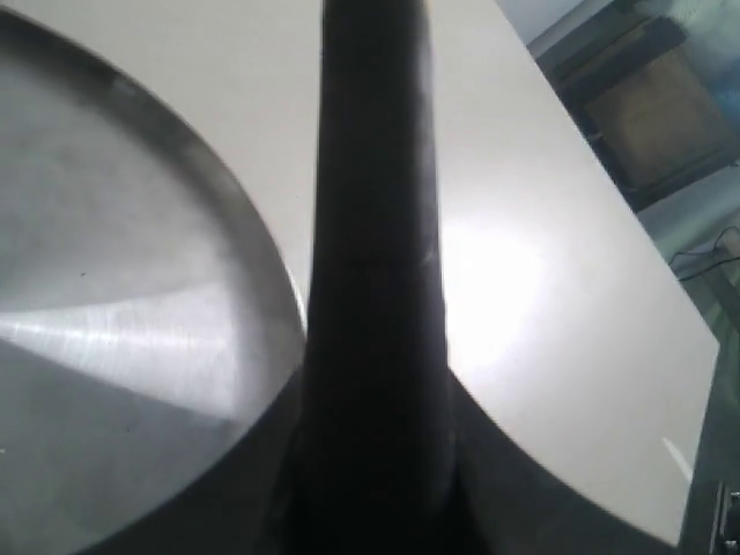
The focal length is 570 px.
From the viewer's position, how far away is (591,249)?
2.151ft

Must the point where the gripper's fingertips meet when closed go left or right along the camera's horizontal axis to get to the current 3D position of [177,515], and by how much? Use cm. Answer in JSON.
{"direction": "left", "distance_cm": 2.3}

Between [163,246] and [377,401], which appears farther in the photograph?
[163,246]

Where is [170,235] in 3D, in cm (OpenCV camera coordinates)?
(-8.7, -0.7, 25.2)

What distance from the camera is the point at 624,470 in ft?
1.471

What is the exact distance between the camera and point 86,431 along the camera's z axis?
7.54 inches

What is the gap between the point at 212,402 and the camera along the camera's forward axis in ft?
0.744

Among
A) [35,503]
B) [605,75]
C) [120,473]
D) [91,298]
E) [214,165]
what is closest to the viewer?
[35,503]

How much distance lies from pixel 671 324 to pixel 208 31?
2.135 feet

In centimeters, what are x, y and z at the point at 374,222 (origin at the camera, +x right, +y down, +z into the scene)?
(0.1, -0.4, 7.0)

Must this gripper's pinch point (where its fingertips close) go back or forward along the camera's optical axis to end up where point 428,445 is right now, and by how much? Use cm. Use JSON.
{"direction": "back", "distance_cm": 5.0}

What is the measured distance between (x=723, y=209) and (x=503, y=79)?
155.2 centimetres

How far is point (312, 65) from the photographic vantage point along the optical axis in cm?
41.5

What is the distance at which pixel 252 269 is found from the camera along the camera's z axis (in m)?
0.266

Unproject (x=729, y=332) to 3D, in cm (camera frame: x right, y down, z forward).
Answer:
(104.5, 23.3, 166.4)

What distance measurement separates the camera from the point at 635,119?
9.141 feet

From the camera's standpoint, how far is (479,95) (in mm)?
640

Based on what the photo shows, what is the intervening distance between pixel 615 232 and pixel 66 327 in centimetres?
70.5

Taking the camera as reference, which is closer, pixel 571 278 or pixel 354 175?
pixel 354 175

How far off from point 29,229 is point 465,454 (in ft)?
0.641

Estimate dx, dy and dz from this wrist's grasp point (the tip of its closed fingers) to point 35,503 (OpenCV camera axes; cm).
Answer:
(-10.1, 4.3, 5.2)

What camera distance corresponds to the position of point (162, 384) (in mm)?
218

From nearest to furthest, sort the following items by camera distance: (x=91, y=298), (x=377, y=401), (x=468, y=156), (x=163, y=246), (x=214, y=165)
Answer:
1. (x=377, y=401)
2. (x=91, y=298)
3. (x=163, y=246)
4. (x=214, y=165)
5. (x=468, y=156)

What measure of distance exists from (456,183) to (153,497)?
35.8 centimetres

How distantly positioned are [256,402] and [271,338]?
0.098ft

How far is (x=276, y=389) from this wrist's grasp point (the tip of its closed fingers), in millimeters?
134

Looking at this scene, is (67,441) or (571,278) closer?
(67,441)
